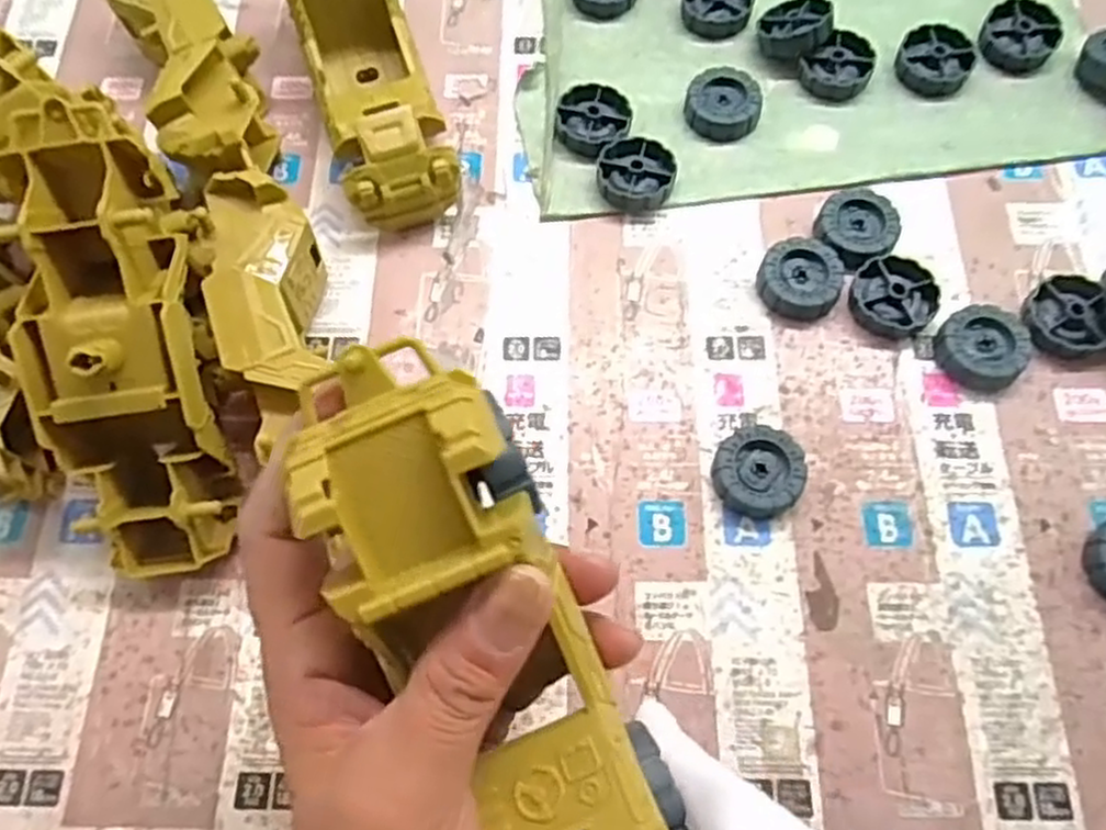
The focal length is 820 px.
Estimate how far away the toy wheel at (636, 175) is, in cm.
41.4
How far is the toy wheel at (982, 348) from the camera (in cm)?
37.3
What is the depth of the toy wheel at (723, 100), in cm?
43.0
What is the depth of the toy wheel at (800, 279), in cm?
38.9
